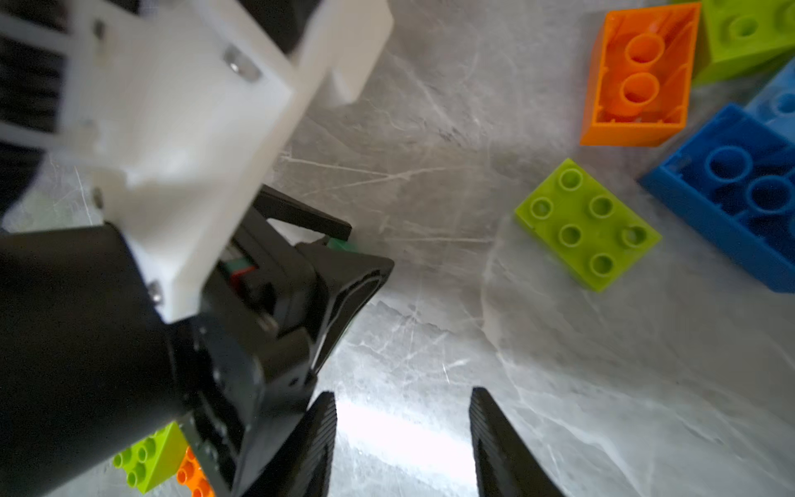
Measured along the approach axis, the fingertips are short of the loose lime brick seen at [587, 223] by 5.0 centimeters.
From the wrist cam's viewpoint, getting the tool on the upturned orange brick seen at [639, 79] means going up.
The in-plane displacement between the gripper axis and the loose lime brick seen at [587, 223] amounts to 8.2 centimeters right and 4.3 centimeters up.
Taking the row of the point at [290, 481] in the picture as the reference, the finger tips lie above it.
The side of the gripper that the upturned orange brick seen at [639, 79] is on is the right.
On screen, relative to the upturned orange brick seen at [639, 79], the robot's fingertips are lower.
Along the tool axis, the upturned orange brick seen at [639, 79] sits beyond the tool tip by 7.2 centimeters.
